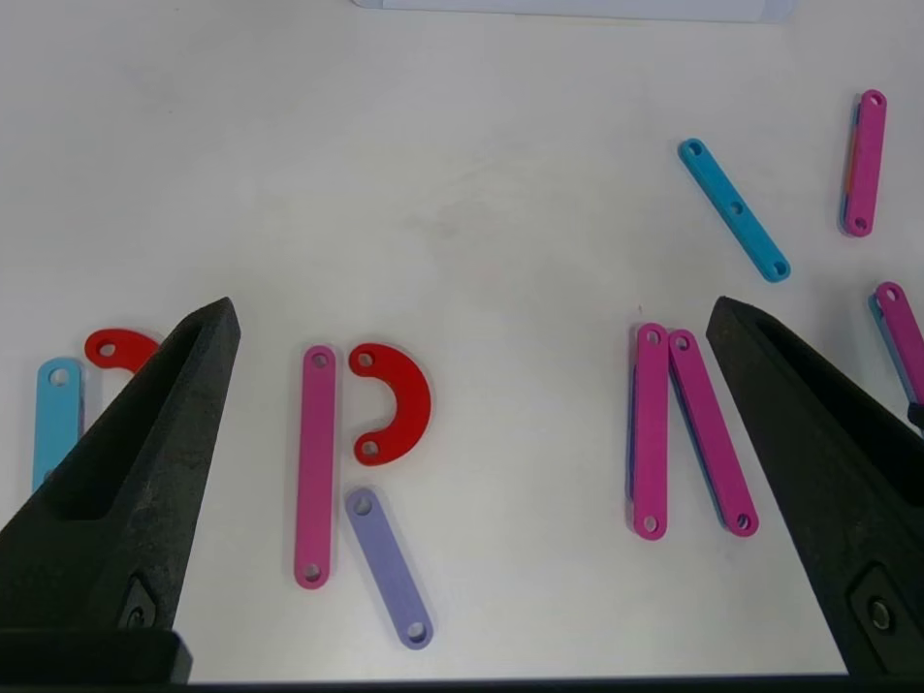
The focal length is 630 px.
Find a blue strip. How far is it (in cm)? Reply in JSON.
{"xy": [745, 226], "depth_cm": 43.2}
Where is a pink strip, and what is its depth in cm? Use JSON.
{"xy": [314, 507], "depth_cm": 33.1}
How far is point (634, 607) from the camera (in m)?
0.354
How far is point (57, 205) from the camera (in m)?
0.353
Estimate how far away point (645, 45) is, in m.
0.468
